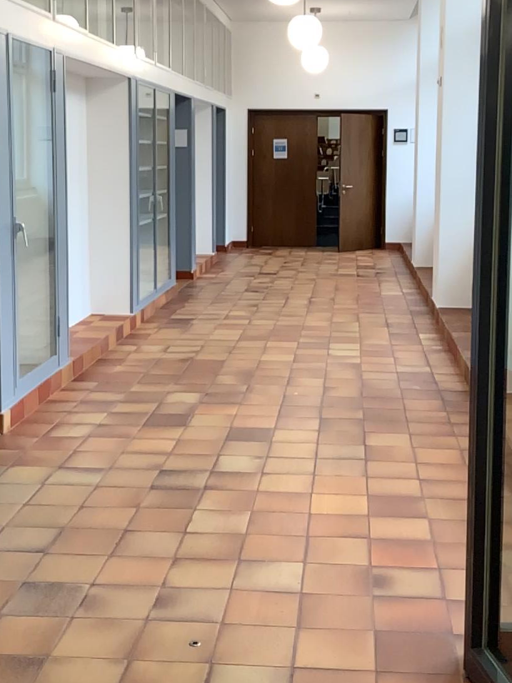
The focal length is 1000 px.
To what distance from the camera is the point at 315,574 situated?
372 cm

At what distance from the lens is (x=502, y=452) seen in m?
4.46

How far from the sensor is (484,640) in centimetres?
302

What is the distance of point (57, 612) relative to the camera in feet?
11.2

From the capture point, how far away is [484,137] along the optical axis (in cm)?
277

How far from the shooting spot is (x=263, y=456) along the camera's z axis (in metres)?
4.97

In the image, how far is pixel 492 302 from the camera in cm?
285

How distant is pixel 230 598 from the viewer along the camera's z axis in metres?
3.54
